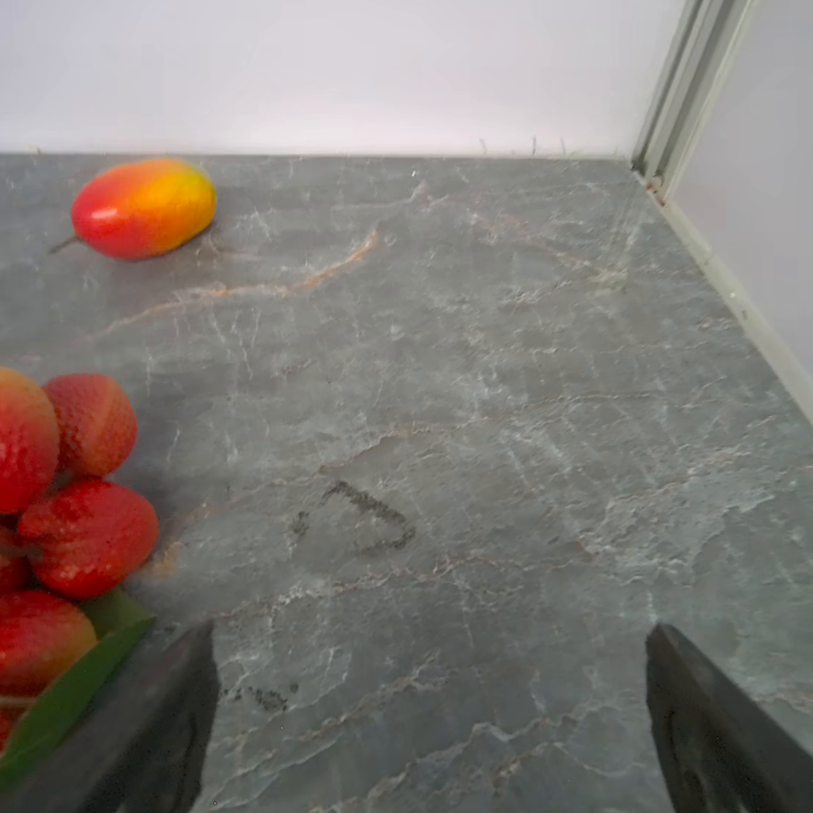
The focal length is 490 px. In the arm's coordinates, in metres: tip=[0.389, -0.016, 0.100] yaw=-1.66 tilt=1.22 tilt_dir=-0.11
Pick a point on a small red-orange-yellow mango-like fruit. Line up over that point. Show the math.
Small red-orange-yellow mango-like fruit: at (146, 204)
Going straight down, the gripper lands at: (415, 740)
Offset right in the image ≈ -0.151 m
Offset up in the image ≈ 0.223 m
Image right, in the arm's axes = (cos(yaw), sin(yaw)) = (cos(-1.66), sin(-1.66)) = (-0.089, -0.996)
Image up, in the arm's axes = (-sin(yaw), cos(yaw)) = (0.996, -0.089)
Move = offset right × image right + offset up × image up = -0.151 × (-0.089, -0.996) + 0.223 × (0.996, -0.089) = (0.236, 0.131) m
Goal = tip + move = (0.389, -0.016) + (0.236, 0.131) = (0.625, 0.115) m
Length of the move = √(0.236² + 0.131²) = 0.270 m
Lined up to begin with (within 0.02 m)? 0.270 ≥ 0.02, so no
